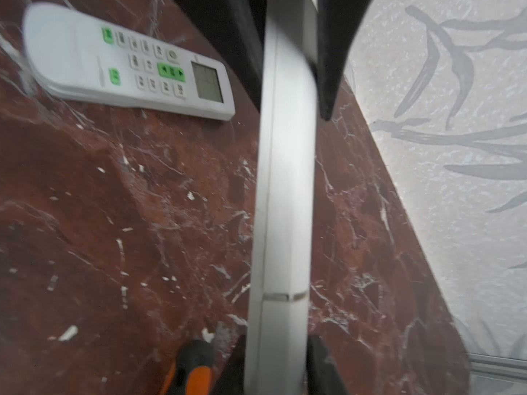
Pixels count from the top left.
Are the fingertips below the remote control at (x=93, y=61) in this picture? Yes.
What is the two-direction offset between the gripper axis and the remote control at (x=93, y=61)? 12.4 cm left and 9.5 cm up in the end effector's frame.
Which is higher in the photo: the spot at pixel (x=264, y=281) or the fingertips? In the photo, the spot at pixel (x=264, y=281) appears higher than the fingertips.
